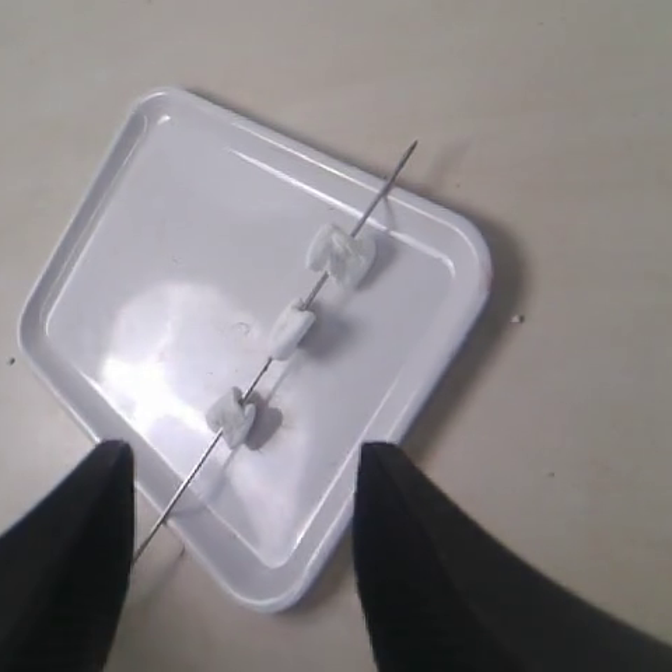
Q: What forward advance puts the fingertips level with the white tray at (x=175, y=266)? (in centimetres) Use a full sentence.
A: The fingertips would come level with the white tray at (x=175, y=266) after a forward move of 27.1 centimetres.
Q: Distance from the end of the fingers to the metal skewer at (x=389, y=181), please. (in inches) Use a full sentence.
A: The separation between the fingertips and the metal skewer at (x=389, y=181) measures 8.8 inches.
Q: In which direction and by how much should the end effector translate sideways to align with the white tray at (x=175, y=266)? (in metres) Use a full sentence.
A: The sideways correction needed to align the end effector with the white tray at (x=175, y=266) is 0.038 metres to the left.
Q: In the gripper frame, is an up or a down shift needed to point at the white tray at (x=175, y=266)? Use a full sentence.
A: To aim directly at the white tray at (x=175, y=266), the end effector must shift, in its own frame, down.
